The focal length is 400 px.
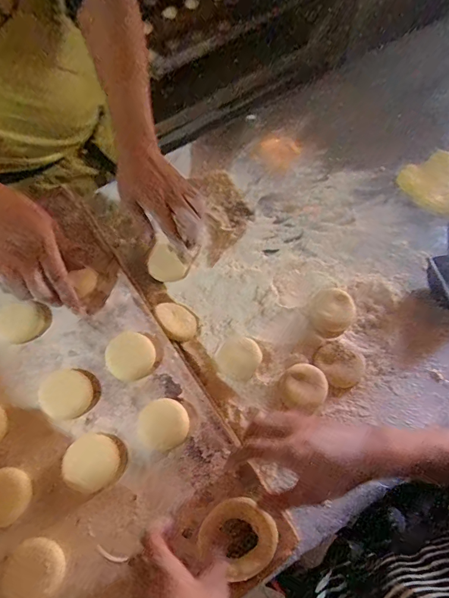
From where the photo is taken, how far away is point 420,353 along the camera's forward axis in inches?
21.30

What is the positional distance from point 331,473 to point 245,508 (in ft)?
0.39

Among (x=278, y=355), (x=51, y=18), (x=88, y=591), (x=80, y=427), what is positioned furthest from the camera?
(x=51, y=18)

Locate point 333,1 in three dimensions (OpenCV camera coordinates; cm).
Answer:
(13.5, -35.5, 53.8)

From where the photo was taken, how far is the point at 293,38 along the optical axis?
63.3 centimetres

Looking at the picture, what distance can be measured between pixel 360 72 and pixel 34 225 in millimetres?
517

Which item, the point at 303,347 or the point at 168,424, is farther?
the point at 303,347

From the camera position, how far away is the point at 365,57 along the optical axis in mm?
620

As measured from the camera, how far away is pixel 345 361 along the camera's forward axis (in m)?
0.53

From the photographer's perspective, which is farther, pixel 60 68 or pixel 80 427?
pixel 60 68

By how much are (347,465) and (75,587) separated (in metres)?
0.32

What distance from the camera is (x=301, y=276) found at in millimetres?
604

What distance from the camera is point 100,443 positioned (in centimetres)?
46.8

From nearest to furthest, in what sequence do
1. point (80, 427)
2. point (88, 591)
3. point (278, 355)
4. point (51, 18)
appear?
point (88, 591)
point (80, 427)
point (278, 355)
point (51, 18)

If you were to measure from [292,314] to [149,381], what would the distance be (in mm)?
220

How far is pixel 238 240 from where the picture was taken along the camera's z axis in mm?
646

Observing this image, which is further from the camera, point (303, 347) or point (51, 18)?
point (51, 18)

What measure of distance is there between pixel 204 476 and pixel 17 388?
10.23 inches

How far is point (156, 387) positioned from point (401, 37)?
57.0 centimetres

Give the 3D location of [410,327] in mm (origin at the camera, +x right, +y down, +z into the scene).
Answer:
(271, 44, 561)

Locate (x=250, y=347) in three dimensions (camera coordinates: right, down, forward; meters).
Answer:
(0.037, 0.071, 0.553)

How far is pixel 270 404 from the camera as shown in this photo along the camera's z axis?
517 millimetres

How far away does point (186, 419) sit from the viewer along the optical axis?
0.47 meters
